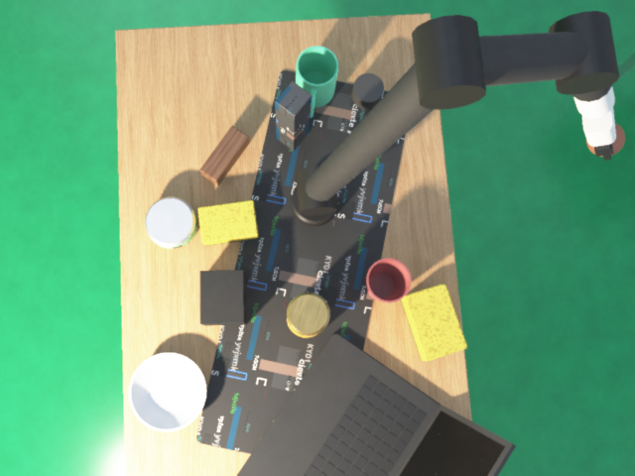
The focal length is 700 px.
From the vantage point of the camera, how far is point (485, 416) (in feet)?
6.063

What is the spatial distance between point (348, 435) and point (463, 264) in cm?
89.4

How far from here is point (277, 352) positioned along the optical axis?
1159 mm

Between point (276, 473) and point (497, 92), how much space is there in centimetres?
132.1

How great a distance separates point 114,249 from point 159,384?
2.698ft

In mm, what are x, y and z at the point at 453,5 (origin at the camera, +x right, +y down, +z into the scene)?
(397, -677, 2038)

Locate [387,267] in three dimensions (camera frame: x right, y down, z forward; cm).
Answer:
(11.4, 4.8, 114.2)

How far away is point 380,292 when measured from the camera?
1179mm

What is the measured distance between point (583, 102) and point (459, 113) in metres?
1.202

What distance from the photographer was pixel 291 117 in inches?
41.44

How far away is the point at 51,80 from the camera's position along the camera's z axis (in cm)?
195.1

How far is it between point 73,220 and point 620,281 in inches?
59.18

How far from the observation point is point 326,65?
3.940 feet

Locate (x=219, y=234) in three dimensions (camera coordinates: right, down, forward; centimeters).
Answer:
(-16.2, -0.6, 115.0)

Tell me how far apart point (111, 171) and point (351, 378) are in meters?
1.077

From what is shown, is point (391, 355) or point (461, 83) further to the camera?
point (391, 355)

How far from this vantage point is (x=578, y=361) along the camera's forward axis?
188.2 centimetres

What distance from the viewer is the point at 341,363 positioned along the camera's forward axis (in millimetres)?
1148

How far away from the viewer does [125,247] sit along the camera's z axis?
1179 millimetres

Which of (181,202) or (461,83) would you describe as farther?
(181,202)
